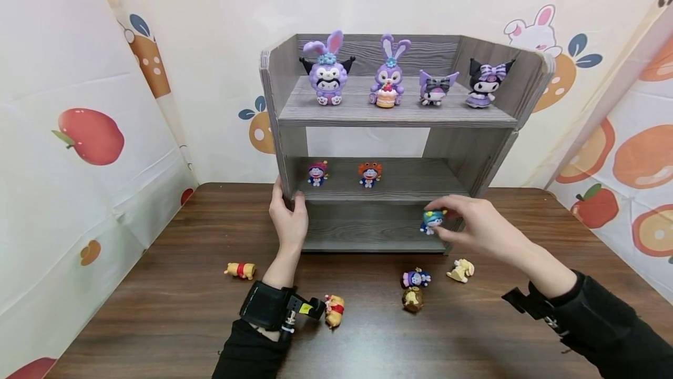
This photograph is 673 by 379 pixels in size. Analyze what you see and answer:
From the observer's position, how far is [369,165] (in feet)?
1.332

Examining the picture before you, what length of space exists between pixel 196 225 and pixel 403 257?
476 millimetres

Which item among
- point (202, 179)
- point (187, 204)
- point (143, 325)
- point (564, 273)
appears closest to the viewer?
point (564, 273)

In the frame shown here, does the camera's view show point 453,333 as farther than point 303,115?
Yes

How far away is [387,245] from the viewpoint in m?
0.517

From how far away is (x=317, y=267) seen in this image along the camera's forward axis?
1.592ft

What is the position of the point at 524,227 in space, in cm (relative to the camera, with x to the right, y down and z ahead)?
(43.5, 9.6, 56.4)

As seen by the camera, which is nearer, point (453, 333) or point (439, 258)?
point (453, 333)

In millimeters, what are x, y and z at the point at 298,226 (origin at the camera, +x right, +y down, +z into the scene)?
(-55, 59, 357)

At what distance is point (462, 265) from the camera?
0.470 meters

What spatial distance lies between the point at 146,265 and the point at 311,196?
382mm

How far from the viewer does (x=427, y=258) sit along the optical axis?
509 millimetres

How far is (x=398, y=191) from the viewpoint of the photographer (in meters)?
0.420

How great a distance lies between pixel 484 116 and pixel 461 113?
29mm

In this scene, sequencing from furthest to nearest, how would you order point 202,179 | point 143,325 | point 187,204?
1. point 202,179
2. point 187,204
3. point 143,325

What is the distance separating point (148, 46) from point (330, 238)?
0.575m

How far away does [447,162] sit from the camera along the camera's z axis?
49.4cm

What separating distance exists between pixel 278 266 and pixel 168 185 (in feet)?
1.271

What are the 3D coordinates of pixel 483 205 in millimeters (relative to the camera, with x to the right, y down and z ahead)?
(184, 21, 304)

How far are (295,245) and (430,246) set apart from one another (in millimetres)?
306

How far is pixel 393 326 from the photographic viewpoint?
0.399 meters

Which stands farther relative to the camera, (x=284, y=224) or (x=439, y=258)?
(x=439, y=258)

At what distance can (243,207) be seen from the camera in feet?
2.075
